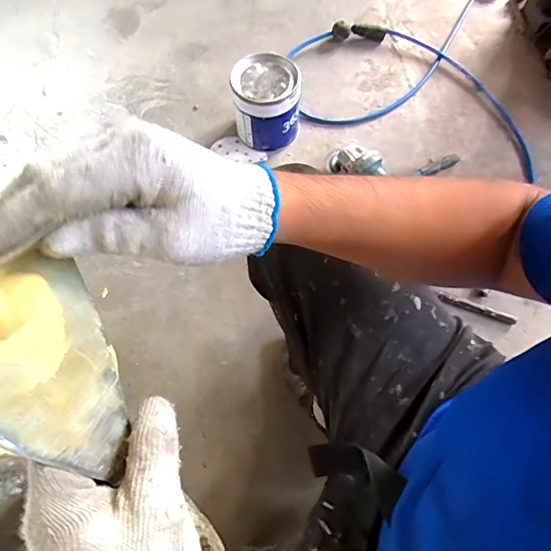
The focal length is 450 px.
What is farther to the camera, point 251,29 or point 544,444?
point 251,29

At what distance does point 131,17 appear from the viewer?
130.5cm

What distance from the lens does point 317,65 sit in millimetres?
1179

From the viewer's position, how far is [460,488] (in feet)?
1.045

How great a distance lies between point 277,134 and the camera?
1.049m

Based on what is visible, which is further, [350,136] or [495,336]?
[350,136]

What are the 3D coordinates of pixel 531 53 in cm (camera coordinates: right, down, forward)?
(69.1, -60.0, 121.7)

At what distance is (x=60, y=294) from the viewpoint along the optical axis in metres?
0.250

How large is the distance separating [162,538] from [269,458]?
64.9cm

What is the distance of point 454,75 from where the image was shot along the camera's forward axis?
3.858ft

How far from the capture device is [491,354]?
0.502 m

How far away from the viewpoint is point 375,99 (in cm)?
114.2

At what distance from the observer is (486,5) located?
4.378 feet

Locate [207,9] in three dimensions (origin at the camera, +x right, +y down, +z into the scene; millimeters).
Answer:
(-196, -767, 1301)

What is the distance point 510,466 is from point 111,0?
1649 mm

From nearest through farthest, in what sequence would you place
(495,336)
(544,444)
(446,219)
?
1. (544,444)
2. (446,219)
3. (495,336)

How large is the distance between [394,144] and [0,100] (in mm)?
1049

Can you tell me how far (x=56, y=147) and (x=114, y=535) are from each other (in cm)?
110.7

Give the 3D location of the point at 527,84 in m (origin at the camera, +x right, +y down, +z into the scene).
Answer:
(0.664, -0.502, 1.185)

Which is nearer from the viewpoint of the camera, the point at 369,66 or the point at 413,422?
the point at 413,422

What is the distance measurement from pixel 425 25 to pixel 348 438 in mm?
1253

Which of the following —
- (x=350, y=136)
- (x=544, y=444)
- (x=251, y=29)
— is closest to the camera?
(x=544, y=444)

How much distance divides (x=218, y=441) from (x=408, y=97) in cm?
93.2
